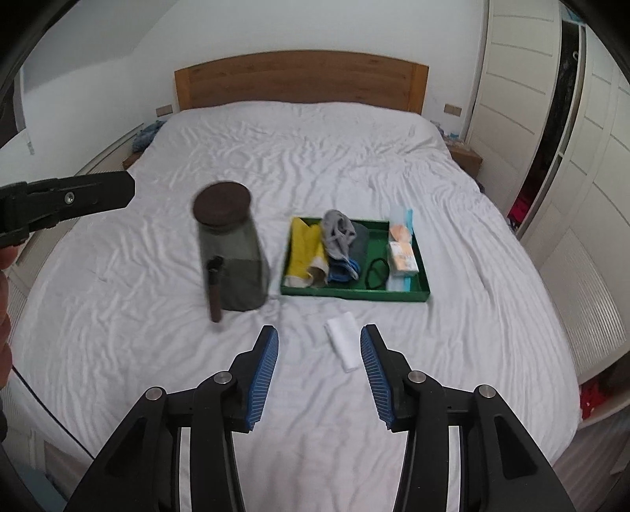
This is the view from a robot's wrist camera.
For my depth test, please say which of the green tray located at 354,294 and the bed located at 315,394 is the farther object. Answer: That's the green tray.
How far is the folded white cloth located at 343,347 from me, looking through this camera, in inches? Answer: Looks like 14.4 in.
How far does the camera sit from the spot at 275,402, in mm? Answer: The camera is 312 mm from the spot at 275,402.
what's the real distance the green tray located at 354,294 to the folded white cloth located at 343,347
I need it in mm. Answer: 94 mm or so.
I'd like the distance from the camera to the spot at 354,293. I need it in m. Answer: Looks like 0.415 m.
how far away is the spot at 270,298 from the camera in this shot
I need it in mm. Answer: That's 435 mm.
